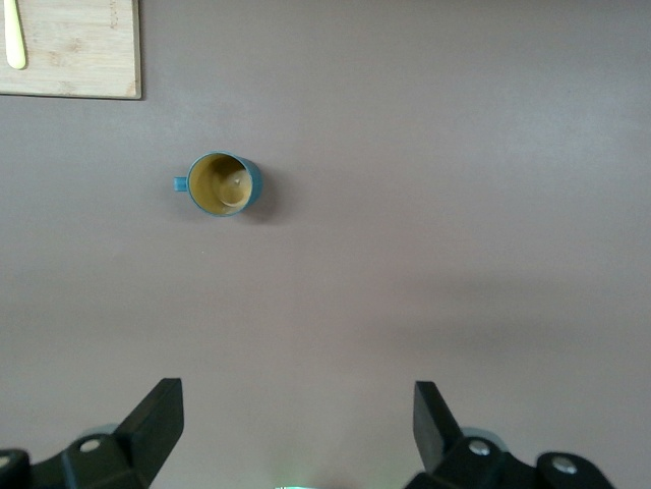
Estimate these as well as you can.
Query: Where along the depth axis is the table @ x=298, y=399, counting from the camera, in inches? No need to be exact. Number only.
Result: 26
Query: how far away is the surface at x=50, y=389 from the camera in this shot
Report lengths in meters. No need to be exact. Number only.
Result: 0.65
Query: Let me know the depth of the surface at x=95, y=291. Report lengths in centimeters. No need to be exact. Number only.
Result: 62
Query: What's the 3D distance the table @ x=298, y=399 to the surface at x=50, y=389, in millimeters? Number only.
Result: 411
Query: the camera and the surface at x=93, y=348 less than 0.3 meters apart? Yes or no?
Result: No
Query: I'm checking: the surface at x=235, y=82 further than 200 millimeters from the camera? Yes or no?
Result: Yes
